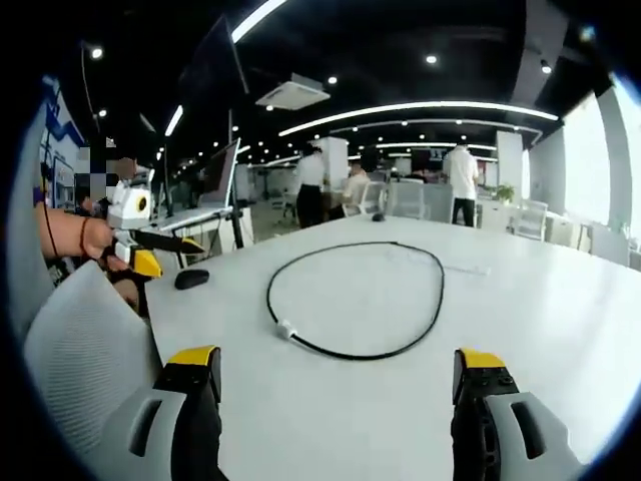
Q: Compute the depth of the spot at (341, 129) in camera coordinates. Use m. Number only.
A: 5.07
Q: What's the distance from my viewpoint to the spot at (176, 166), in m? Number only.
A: 3.95
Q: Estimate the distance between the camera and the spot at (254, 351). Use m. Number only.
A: 0.25
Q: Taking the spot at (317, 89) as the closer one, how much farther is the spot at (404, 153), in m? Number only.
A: 2.34
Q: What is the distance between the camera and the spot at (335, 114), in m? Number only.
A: 4.07
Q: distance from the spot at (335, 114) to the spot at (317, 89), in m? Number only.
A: 1.48
